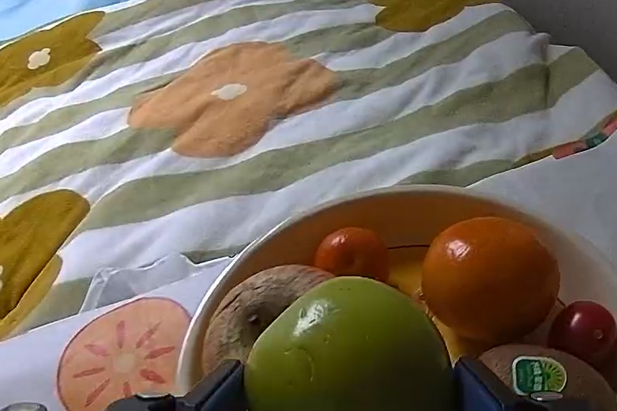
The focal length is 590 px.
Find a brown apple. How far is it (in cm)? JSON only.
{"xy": [250, 303], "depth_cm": 22.2}
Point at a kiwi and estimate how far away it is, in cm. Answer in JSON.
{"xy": [573, 371], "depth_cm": 21.2}
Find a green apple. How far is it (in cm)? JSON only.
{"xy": [349, 378], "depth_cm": 12.7}
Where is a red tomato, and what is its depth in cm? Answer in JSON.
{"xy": [586, 329], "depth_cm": 23.2}
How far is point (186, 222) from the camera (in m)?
0.627
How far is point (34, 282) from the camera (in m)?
0.591
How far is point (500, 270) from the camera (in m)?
0.243
